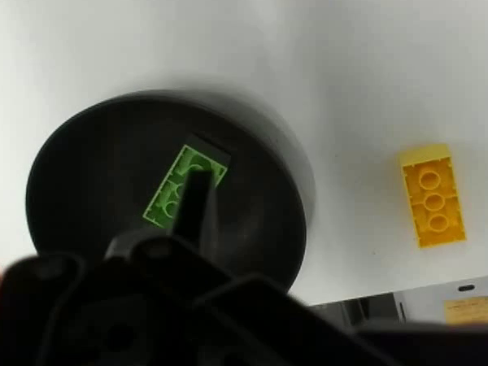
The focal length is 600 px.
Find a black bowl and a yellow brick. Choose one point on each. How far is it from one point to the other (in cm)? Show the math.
Black bowl: at (92, 165), depth ≈ 39.5 cm
Yellow brick: at (433, 201), depth ≈ 39.4 cm
Gap across the image ≈ 22.6 cm
Depth gap = 39.5 − 39.4 = 0.1 cm
Distance = √(gap across the image² + depth gap²) = √(22.6² + 0.1²) = 22.6 cm
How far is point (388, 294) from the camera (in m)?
0.467
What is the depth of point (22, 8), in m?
0.382
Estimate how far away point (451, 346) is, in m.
0.092
